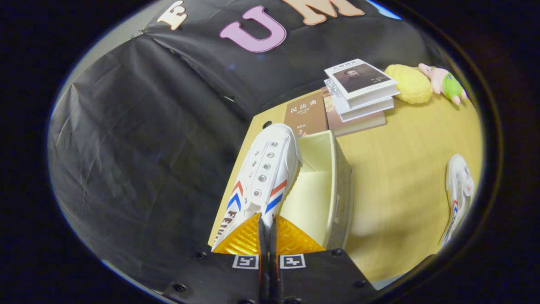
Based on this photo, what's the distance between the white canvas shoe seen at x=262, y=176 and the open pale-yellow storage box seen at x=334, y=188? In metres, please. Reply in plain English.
The estimated distance from the open pale-yellow storage box seen at x=334, y=188 to the white canvas shoe seen at x=262, y=176 is 0.089 m.

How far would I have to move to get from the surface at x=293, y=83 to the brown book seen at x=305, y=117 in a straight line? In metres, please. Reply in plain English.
The Euclidean distance from the surface at x=293, y=83 to the brown book seen at x=305, y=117 measures 0.399 m.

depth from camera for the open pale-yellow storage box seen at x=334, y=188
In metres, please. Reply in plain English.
Seen from the camera, the open pale-yellow storage box seen at x=334, y=188 lies at a depth of 0.163 m.

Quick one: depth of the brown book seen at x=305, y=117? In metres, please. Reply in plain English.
In camera coordinates, the brown book seen at x=305, y=117 has a depth of 0.498 m.

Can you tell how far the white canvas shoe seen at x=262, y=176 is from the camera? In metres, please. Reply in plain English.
Looking through the camera, the white canvas shoe seen at x=262, y=176 is about 0.145 m away.

